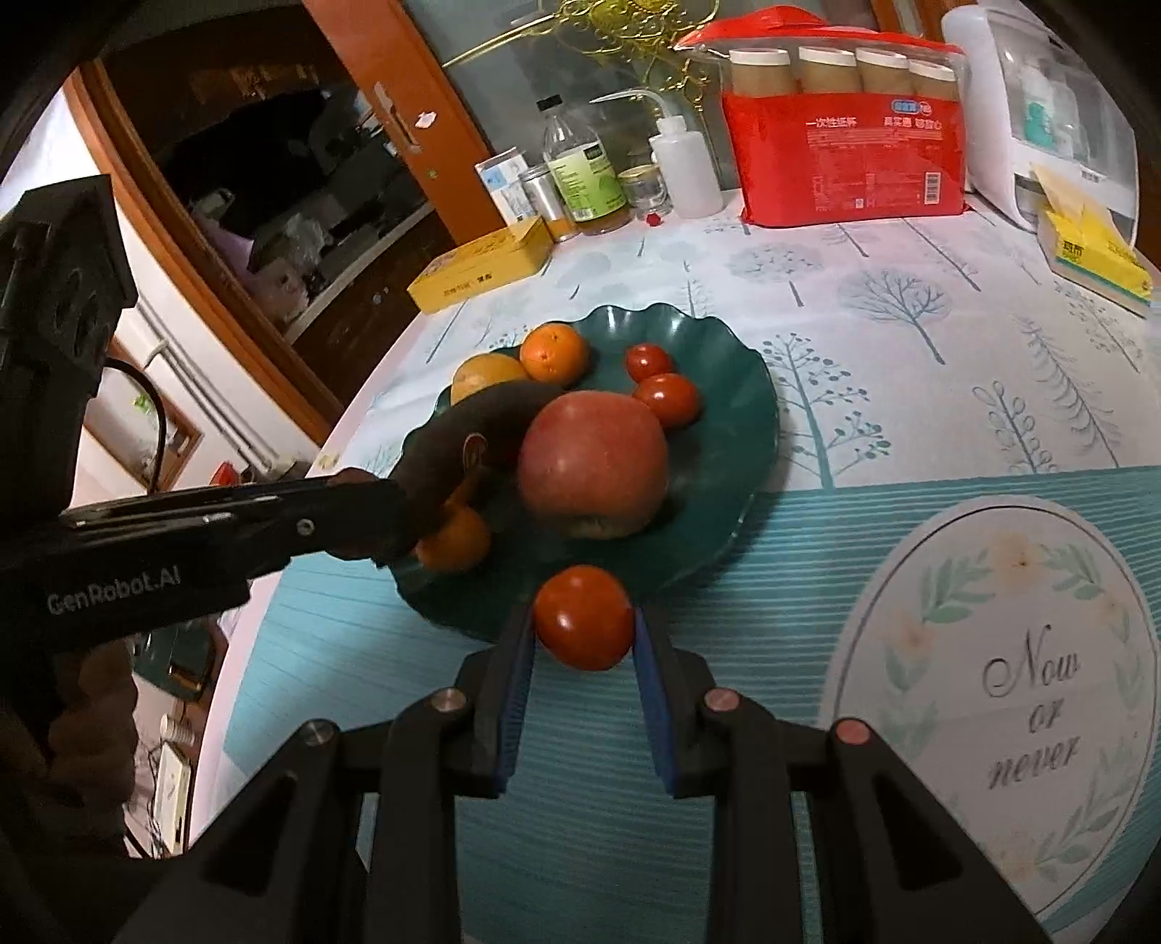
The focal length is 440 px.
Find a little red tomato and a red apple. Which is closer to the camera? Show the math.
Little red tomato: at (671, 394), depth: about 22.2 cm
Red apple: at (594, 454), depth: about 17.0 cm
Depths: 17.0 < 22.2
Answer: red apple
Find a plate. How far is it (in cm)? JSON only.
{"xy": [723, 457], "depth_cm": 20.7}
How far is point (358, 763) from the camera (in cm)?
6.3
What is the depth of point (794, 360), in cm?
24.3
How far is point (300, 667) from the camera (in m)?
0.248
